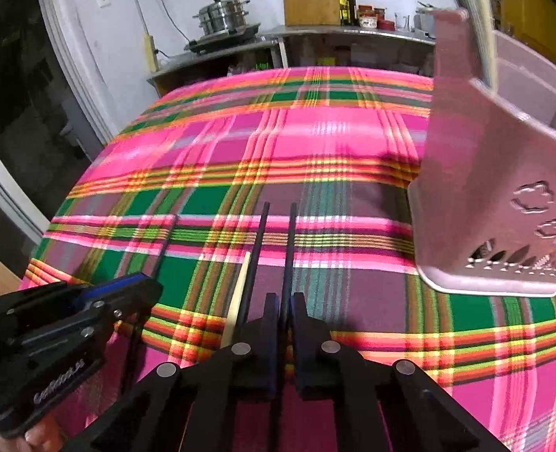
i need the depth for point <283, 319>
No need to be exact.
Close to 12 centimetres.
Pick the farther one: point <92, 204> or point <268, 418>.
Point <92, 204> is the more distant one.
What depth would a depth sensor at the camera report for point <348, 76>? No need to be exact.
Depth: 35 centimetres.
